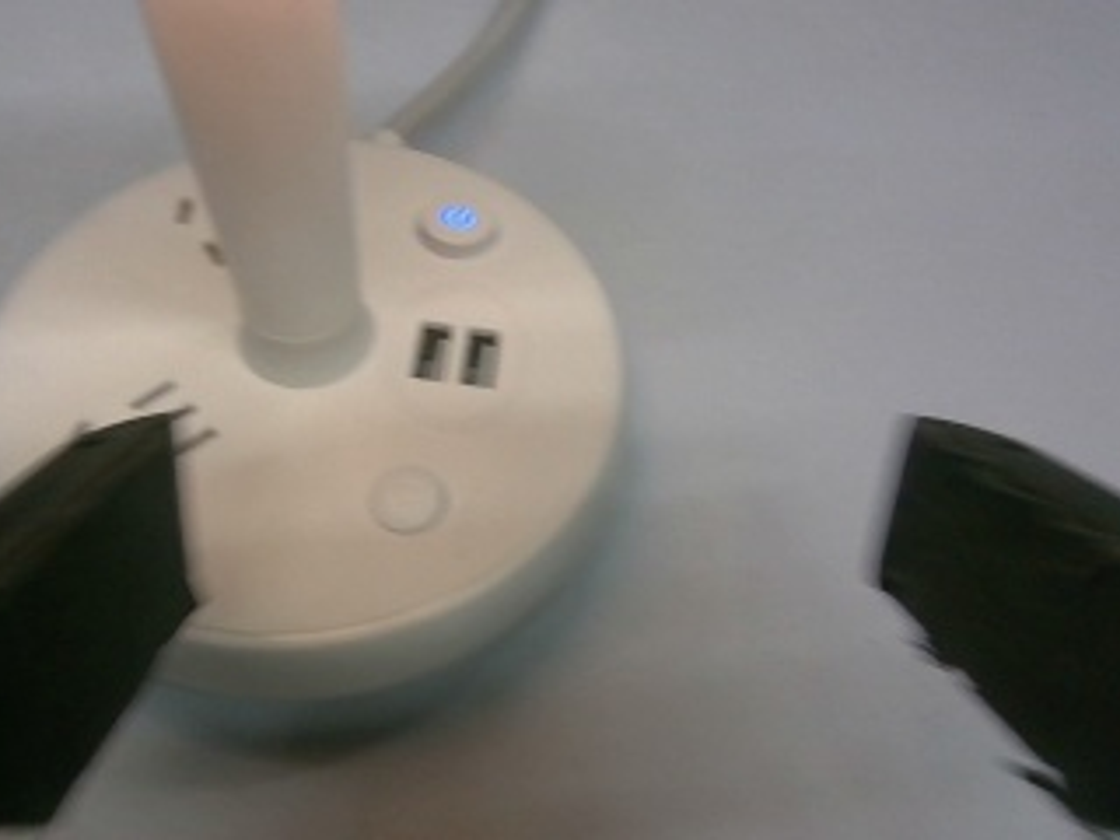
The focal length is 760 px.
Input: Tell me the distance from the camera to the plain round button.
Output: The plain round button appears at a camera distance of 123mm.
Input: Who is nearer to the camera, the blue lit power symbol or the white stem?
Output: Between the blue lit power symbol and the white stem, the one more in the foreground is the white stem.
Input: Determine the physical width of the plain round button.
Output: Width-wise, the plain round button comes in at 12mm.
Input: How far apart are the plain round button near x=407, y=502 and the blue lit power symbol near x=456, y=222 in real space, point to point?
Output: As the crow flies, the plain round button to the blue lit power symbol is 63mm.
